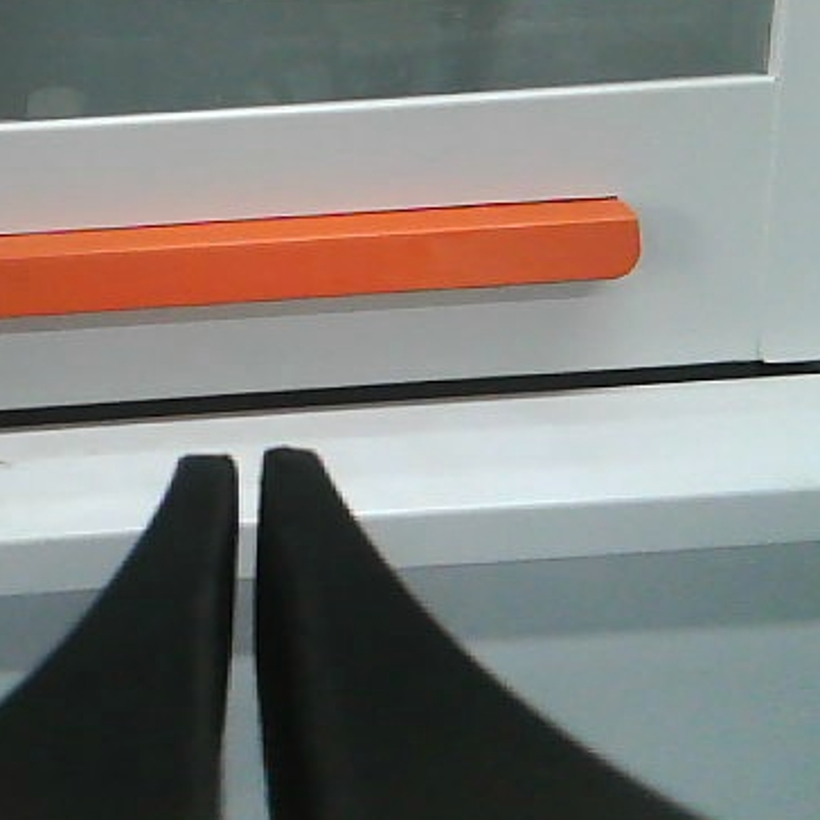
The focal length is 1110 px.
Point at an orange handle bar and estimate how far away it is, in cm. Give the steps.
Position in the image: (91, 271)
Edges: (79, 229), (84, 315)
Span in pixels = √((84 − 79)² + (315 − 229)²) = 86 px
True span ≈ 3.0 cm
Depth = focal length × true span / span in pixels = 1110 × 3.0 / 86 = 38.7 cm
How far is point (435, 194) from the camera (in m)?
0.388
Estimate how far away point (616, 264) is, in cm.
38.0
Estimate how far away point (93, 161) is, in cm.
37.6
